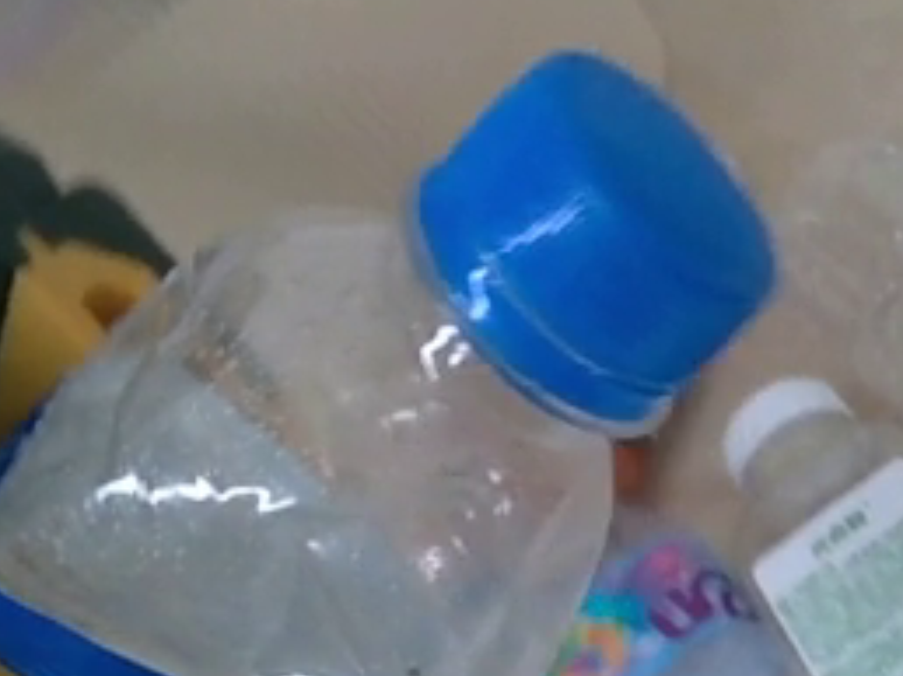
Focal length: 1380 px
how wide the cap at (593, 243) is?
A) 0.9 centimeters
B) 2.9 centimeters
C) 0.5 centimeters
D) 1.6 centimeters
B
